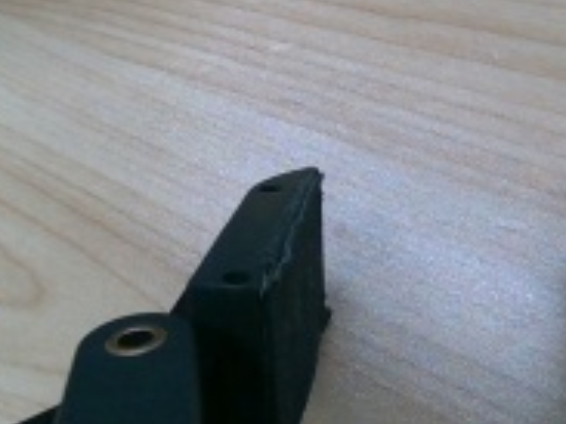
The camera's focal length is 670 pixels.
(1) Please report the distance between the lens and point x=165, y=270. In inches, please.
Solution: About 4.6 in.
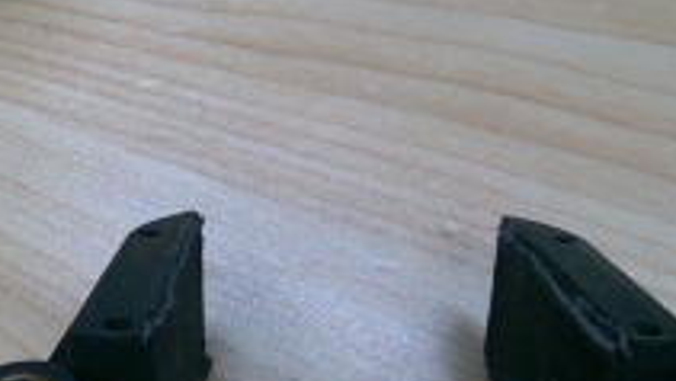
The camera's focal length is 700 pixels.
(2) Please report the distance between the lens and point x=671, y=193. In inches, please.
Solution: About 5.1 in.
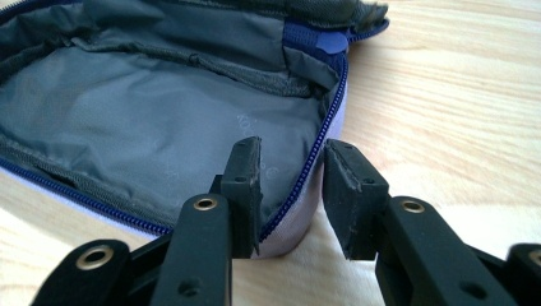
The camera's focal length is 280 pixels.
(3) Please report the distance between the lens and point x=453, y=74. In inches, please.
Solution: About 6.5 in.
